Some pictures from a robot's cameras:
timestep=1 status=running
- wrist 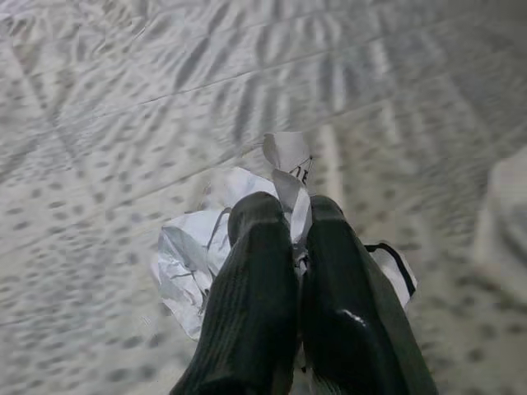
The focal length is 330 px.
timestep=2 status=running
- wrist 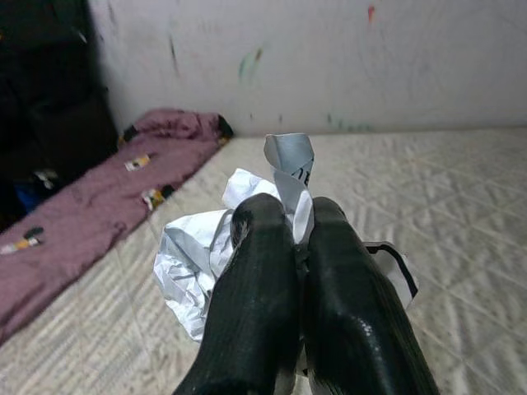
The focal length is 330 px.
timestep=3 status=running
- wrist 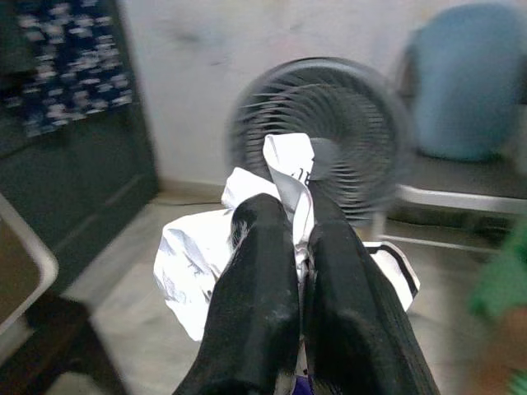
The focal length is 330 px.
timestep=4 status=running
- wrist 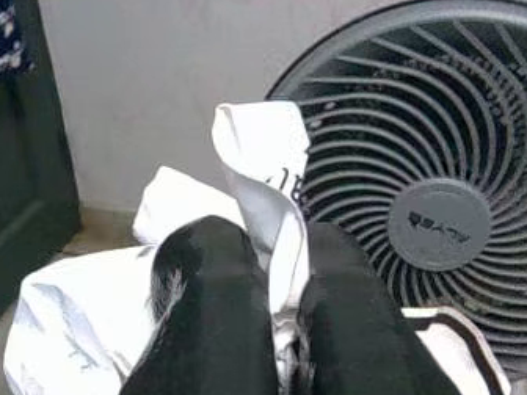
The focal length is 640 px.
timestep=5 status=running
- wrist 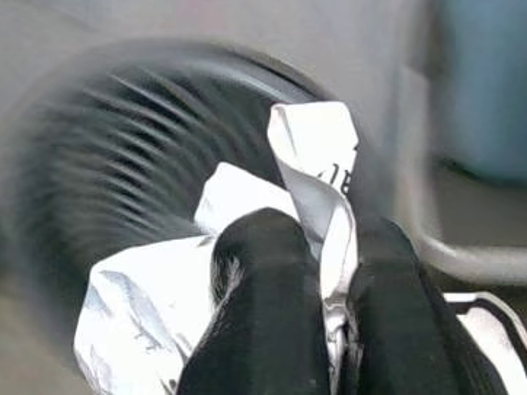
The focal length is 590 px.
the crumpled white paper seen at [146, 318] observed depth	101 millimeters
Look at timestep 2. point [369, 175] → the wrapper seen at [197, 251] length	872 millimeters
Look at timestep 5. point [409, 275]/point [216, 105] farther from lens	point [216, 105]
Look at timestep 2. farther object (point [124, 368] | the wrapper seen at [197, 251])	point [124, 368]
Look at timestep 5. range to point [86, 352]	104 millimeters
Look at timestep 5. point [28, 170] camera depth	371 millimeters
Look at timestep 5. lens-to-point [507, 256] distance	843 millimeters
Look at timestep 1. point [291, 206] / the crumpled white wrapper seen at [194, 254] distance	86 millimeters
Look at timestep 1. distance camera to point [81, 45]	365 millimeters
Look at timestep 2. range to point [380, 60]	1086 millimeters
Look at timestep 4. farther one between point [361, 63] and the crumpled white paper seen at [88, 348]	point [361, 63]
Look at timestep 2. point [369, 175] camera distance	920 millimeters
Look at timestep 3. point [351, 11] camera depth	1070 millimeters
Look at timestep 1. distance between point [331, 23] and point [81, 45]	312 millimeters
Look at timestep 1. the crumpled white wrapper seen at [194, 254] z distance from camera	156 millimeters
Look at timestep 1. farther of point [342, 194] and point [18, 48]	point [18, 48]
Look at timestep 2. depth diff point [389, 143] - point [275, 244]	1018 millimeters
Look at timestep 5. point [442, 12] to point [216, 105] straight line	744 millimeters
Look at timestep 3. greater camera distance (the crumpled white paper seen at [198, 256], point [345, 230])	the crumpled white paper seen at [198, 256]
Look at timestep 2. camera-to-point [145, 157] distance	1251 millimeters
